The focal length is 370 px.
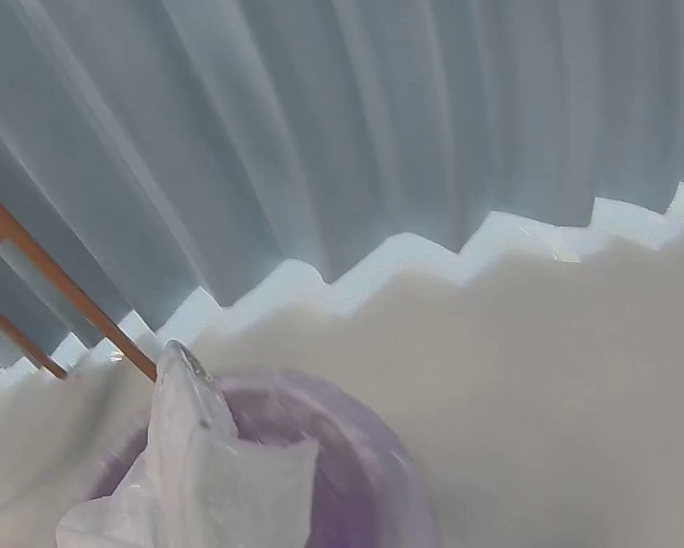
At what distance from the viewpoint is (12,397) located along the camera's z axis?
26.99 inches

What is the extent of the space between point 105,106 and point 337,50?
1.065ft

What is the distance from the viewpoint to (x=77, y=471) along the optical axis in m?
0.482

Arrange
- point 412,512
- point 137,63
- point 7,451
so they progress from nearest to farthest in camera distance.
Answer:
point 412,512 < point 137,63 < point 7,451

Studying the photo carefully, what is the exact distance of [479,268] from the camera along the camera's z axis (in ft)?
2.111

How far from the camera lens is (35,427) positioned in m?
0.583

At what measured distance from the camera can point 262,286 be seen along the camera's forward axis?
0.717 metres

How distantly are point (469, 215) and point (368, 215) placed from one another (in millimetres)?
164

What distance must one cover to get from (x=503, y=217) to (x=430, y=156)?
213 millimetres

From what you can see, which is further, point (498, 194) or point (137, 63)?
point (498, 194)

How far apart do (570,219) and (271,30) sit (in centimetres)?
52.5

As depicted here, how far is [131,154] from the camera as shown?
47.9cm

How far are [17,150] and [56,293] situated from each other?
0.324m

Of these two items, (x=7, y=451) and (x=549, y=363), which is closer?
(x=549, y=363)

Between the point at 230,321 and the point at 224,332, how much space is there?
30 mm

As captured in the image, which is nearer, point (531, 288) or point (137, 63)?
point (137, 63)

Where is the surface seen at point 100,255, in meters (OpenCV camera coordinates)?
(-0.419, -0.049, 0.574)

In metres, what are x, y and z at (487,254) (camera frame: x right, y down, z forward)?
(0.255, -0.040, 0.666)

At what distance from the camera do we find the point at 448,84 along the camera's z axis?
0.478 m

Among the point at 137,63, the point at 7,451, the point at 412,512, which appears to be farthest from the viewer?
the point at 7,451

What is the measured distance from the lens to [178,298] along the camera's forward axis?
712mm

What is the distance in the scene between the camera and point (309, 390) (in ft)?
0.771

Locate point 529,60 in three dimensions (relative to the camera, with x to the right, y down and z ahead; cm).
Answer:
(27.1, -30.0, 49.6)
